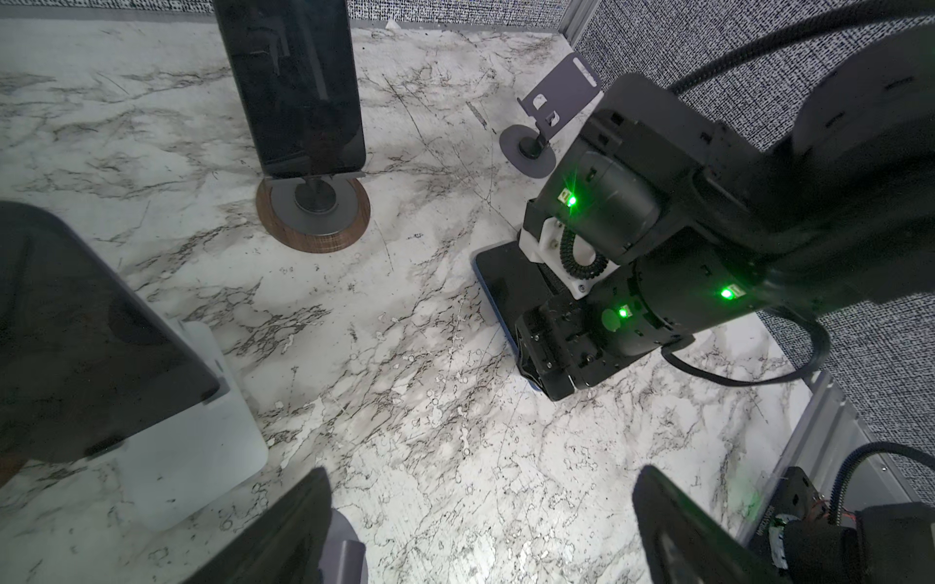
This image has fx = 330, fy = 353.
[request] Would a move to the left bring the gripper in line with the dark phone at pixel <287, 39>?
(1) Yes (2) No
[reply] 1
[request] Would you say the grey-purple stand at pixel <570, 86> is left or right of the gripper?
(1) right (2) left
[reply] 1
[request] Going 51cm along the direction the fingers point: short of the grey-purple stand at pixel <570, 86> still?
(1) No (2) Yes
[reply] 1
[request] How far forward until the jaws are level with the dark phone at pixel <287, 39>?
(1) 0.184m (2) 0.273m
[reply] 1
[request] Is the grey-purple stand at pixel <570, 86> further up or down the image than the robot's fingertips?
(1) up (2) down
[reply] 1
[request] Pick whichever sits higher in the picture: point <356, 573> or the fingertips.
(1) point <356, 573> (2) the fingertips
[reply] 2
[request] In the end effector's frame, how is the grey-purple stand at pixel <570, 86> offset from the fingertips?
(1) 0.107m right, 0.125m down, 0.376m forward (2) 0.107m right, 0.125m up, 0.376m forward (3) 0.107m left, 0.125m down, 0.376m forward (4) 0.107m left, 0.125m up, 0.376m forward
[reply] 2
